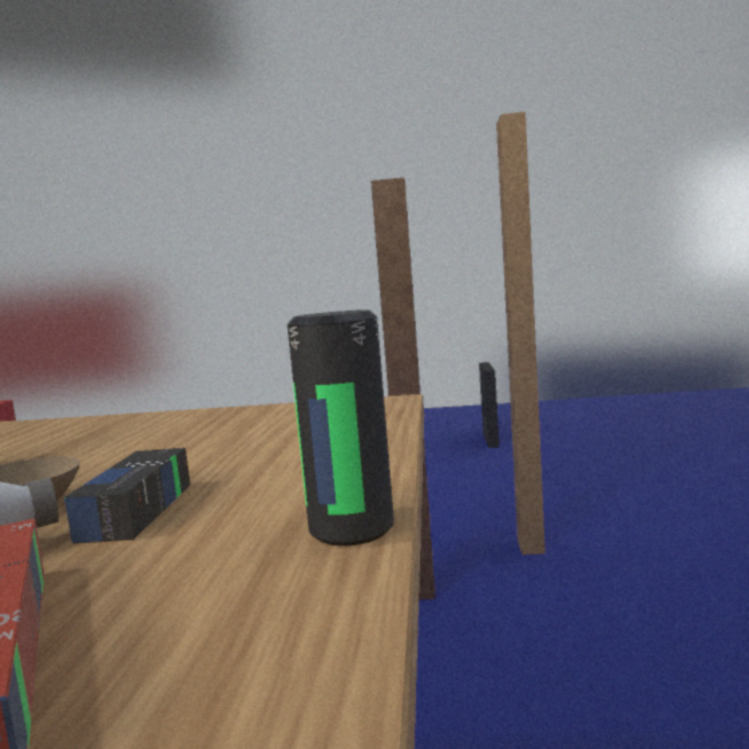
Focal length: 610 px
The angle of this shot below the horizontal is 9 deg.
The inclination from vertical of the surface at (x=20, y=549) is 90 deg.
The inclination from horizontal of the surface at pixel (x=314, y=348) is 90 deg.
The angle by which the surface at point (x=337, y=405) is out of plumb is 0 deg.
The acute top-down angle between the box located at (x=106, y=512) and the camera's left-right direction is 87 deg.
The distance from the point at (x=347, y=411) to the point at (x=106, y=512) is 17.6 cm.
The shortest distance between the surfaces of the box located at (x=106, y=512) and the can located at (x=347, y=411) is 11.4 cm.
